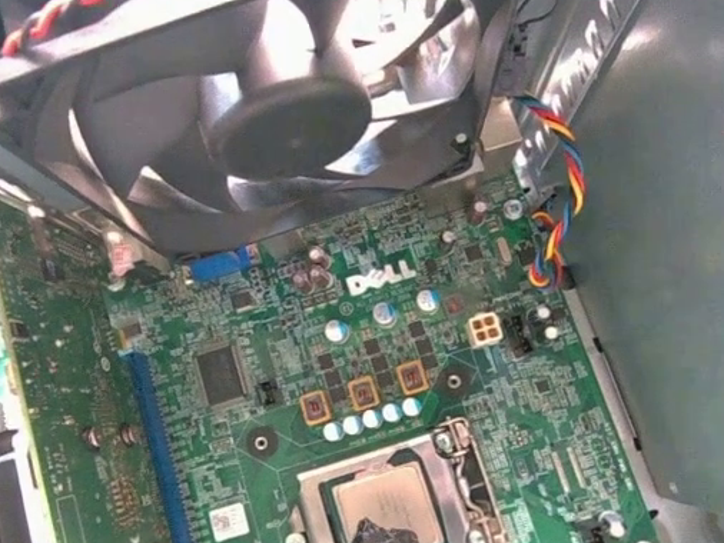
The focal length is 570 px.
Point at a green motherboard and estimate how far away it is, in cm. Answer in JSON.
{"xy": [378, 372], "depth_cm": 21.5}
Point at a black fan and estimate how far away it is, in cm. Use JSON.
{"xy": [232, 127], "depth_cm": 11.5}
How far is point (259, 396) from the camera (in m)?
0.209
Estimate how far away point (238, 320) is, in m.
0.223
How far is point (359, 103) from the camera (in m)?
0.122
